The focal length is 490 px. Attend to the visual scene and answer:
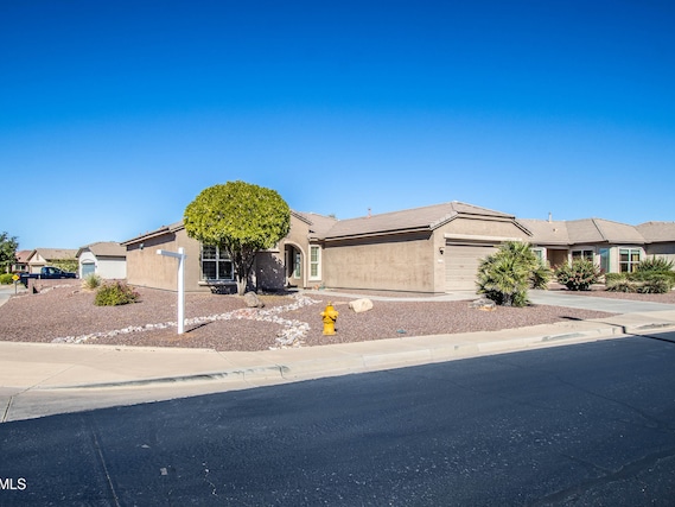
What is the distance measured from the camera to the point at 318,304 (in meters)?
17.7

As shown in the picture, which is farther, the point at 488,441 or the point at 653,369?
the point at 653,369

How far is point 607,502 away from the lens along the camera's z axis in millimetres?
3727

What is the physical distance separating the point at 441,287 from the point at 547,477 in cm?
1721

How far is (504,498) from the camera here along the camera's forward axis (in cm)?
376

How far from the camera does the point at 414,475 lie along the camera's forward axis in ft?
13.5

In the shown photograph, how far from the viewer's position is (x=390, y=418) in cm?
561

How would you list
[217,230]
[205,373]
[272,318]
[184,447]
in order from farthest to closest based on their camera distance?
[217,230], [272,318], [205,373], [184,447]

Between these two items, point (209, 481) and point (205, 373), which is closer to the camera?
point (209, 481)

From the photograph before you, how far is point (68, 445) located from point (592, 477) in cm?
477

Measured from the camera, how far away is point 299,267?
89.2ft

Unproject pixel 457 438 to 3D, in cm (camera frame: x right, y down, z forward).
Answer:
(120, 187, 498)

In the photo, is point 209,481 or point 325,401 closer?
point 209,481

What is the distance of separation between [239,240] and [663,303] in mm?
16538

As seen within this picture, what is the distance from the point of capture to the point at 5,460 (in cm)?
433

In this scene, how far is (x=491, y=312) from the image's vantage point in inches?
603

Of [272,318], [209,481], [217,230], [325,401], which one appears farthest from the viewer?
[217,230]

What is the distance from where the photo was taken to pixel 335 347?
392 inches

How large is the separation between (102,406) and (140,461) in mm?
2067

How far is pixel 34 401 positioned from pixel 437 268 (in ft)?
55.4

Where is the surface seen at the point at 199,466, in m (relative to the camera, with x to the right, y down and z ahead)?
(-1.21, 1.87, 4.27)

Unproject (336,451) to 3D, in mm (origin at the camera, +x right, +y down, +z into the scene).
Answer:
(-13, 1874, 4639)

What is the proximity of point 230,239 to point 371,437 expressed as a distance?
13893 mm
